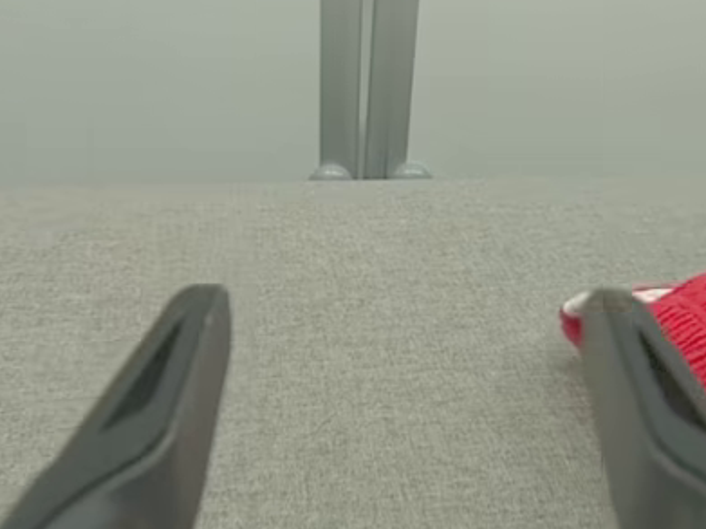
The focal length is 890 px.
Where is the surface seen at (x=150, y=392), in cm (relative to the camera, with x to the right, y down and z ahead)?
(-2.0, 1.3, 8.9)

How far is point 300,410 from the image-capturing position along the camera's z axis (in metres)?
0.281

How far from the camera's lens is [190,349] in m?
0.094

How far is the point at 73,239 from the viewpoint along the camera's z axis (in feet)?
1.239

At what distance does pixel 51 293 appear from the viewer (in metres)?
0.337

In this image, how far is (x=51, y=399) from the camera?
28.2 cm

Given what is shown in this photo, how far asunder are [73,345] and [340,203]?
15.9 centimetres

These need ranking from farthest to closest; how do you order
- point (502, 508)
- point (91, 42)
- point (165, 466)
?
point (91, 42), point (502, 508), point (165, 466)

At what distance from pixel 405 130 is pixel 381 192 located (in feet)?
1.079

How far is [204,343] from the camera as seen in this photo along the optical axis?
9.7 cm

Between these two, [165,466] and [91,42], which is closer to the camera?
[165,466]

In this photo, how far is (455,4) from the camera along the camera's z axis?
2.325ft

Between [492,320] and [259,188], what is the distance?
15.9 cm

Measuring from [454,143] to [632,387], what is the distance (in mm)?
693

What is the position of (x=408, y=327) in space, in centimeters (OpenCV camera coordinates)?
(2.1, 2.3, 32.2)

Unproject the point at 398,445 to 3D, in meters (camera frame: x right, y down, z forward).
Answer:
(0.014, 0.055, 0.268)

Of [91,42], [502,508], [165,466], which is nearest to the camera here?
[165,466]

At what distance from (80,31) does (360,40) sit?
0.219 metres

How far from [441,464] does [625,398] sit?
17.3cm

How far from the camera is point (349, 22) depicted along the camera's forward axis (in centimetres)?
70.7

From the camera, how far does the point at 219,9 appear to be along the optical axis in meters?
0.688

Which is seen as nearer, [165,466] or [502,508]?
[165,466]
